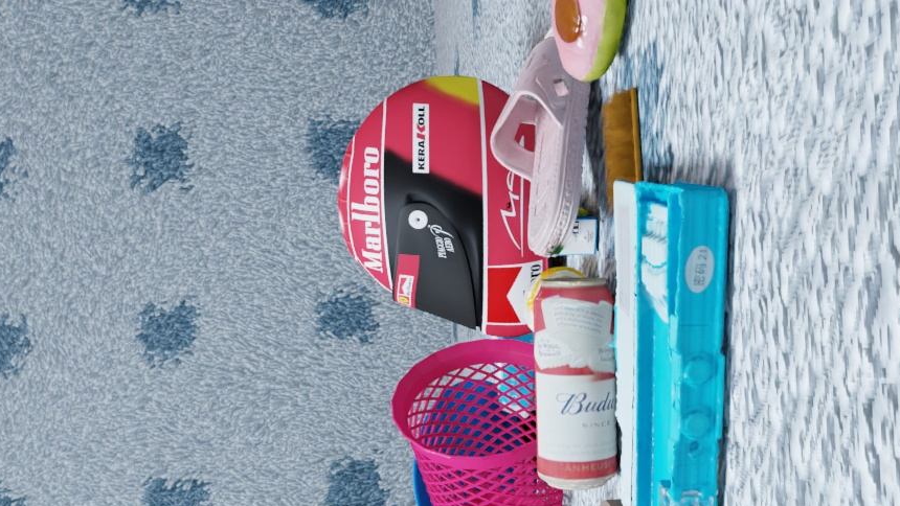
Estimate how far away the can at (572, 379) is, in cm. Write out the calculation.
Opposite edges: (568, 268), (578, 490)
True size parallel to the image plane ≈ 18.2 cm
Size in pixels = √((578 - 568)² + (490 - 268)²) = 222 px
Focal length ≈ 960 px
Depth = focal length · true size / size in pixels = 960 · 18.2 / 222 = 78.7 cm
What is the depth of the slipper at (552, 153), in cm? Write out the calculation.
Opposite edges: (552, 34), (534, 254)
True size parallel to the image plane ≈ 18.6 cm
Size in pixels = √((552 - 534)² + (254 - 34)²) = 221 px
Depth = focal length · true size / size in pixels = 960 · 18.6 / 221 = 80.8 cm
